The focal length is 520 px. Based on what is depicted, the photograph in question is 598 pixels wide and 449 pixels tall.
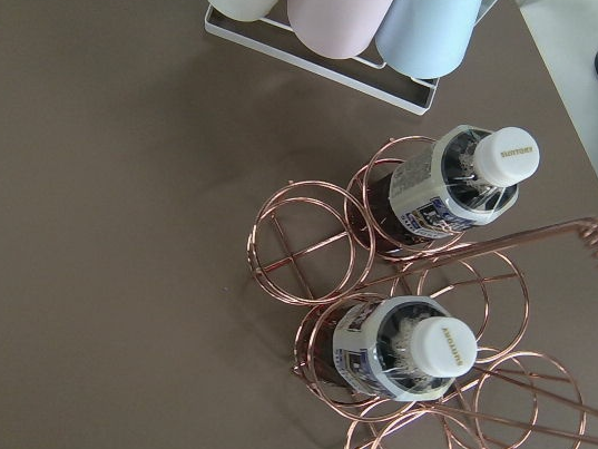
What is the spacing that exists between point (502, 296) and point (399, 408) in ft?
0.484

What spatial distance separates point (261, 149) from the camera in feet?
1.591

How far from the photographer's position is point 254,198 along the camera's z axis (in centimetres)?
47.6

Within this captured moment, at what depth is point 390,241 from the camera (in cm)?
41.7

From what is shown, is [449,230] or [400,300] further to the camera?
[449,230]

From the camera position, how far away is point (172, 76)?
0.483 m

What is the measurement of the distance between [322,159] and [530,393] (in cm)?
29.9

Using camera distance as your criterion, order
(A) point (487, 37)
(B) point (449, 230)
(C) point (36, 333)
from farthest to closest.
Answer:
(A) point (487, 37) > (C) point (36, 333) > (B) point (449, 230)

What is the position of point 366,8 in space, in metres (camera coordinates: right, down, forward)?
(0.048, -0.154, 0.371)

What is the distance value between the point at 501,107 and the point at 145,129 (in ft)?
1.160

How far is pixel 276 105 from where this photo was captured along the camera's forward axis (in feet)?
1.623

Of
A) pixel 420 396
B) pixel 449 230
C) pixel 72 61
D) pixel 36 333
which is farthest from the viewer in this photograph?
pixel 72 61

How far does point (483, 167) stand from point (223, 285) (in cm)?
25.8

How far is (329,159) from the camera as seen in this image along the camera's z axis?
0.494 m

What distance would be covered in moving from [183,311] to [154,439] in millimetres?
107

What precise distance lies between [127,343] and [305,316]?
154 mm

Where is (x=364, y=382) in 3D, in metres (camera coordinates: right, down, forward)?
(0.040, 0.096, 0.310)

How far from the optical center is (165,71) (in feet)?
1.585

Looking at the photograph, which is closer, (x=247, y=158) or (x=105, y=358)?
(x=105, y=358)

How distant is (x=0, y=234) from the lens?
43.7cm

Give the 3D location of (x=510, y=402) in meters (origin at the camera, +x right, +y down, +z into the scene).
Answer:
(0.200, 0.168, 0.482)

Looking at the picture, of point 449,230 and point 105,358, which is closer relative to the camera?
point 449,230

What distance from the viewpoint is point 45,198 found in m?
0.448
